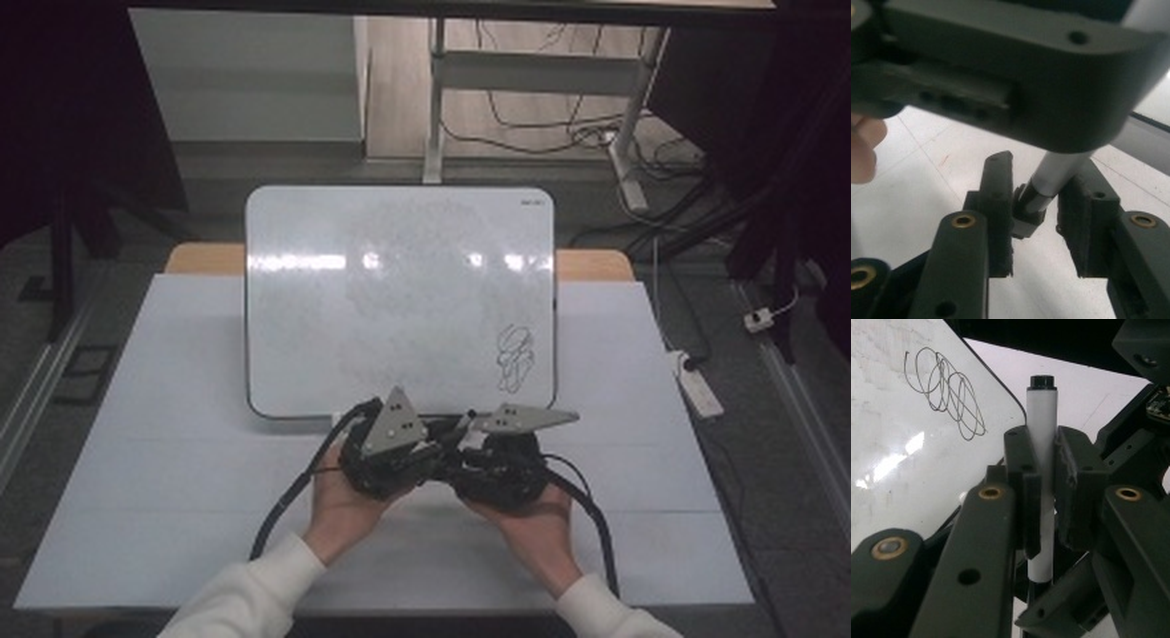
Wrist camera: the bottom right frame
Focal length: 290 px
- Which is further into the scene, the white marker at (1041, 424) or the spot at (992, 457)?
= spot at (992, 457)
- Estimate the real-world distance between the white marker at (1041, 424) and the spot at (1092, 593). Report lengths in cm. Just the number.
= 6.6
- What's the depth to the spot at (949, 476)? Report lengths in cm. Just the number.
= 21.9
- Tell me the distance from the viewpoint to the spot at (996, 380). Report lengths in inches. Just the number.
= 10.7
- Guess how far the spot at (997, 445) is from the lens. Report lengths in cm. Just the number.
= 25.0
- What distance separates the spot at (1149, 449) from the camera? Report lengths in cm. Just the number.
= 13.1
